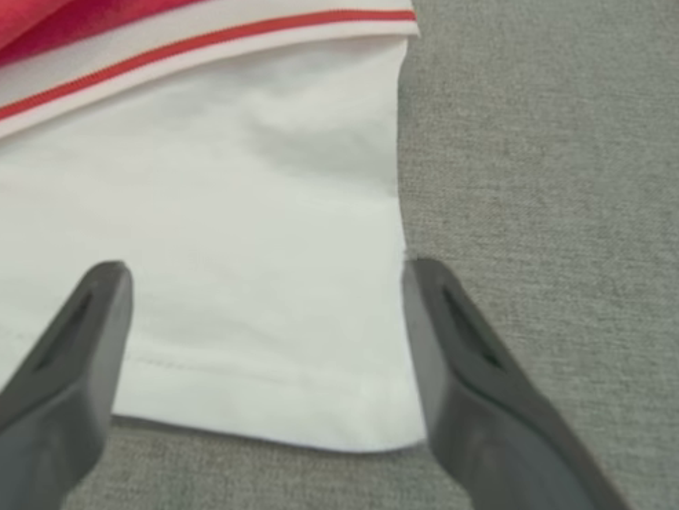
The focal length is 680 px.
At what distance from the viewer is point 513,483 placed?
2.99 inches

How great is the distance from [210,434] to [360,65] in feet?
0.339

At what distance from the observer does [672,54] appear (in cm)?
25.7

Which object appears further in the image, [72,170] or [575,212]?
[575,212]

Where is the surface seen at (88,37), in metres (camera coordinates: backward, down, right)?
(-0.170, -0.058, -0.066)

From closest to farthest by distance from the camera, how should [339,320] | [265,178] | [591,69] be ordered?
[339,320] < [265,178] < [591,69]

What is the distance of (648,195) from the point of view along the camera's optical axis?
0.672 ft

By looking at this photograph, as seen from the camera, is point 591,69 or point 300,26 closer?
point 300,26

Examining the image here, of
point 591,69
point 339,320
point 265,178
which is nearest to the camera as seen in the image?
point 339,320

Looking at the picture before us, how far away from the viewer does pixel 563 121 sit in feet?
0.727

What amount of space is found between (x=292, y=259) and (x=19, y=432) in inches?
3.89

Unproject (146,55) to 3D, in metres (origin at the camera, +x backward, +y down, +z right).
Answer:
(-0.174, -0.053, -0.051)

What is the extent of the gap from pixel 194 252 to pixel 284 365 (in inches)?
1.39

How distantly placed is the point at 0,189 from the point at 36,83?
0.100 ft

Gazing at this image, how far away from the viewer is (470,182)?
0.652ft

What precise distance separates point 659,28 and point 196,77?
18.4cm

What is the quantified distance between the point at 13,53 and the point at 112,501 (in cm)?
11.3

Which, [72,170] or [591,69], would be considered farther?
[591,69]

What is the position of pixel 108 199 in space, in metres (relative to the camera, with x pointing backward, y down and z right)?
(-0.164, -0.014, -0.058)

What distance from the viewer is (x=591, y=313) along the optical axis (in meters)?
0.176

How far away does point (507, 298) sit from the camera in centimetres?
17.5

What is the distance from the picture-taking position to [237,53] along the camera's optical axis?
17.8 cm

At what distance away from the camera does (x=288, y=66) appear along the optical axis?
0.184m
